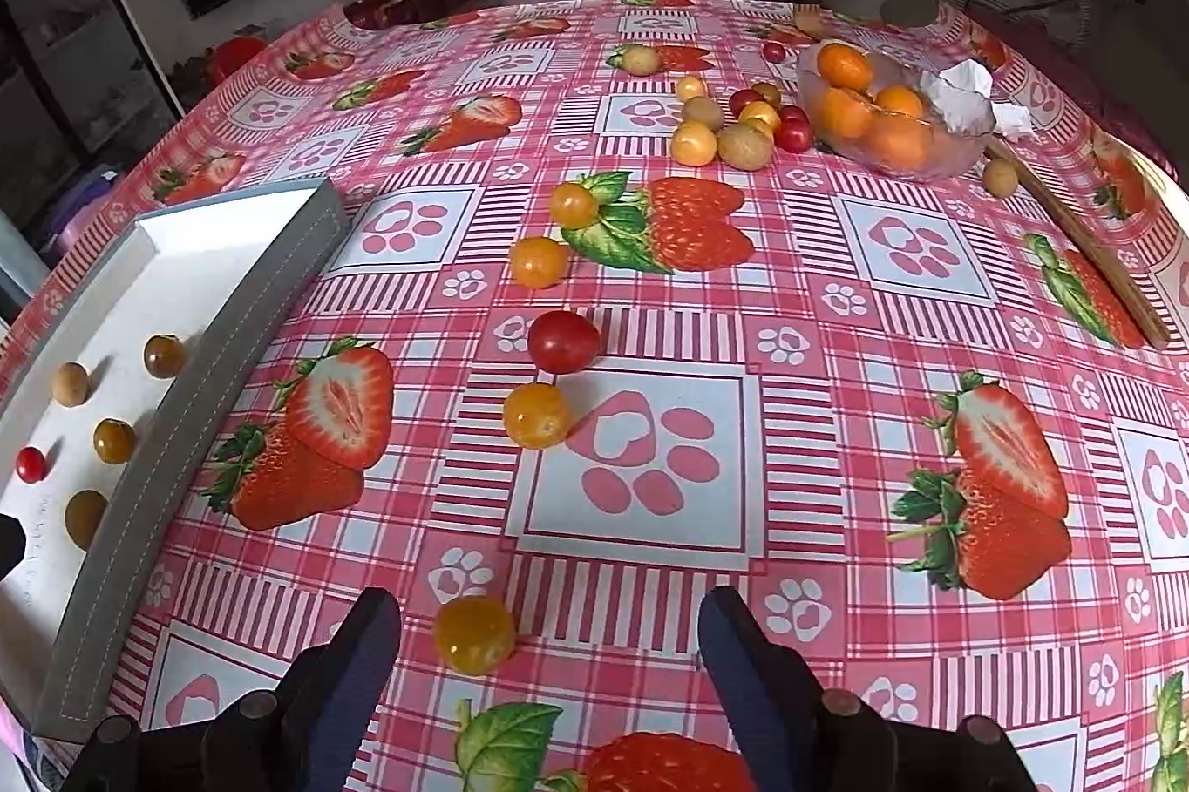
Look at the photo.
Question: How do the yellow tomato and the pink strawberry tablecloth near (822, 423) compare, which is closer to the camera?
Answer: the yellow tomato

Question: To pick up the yellow tomato, how wide is it across?
Answer: about 22 millimetres

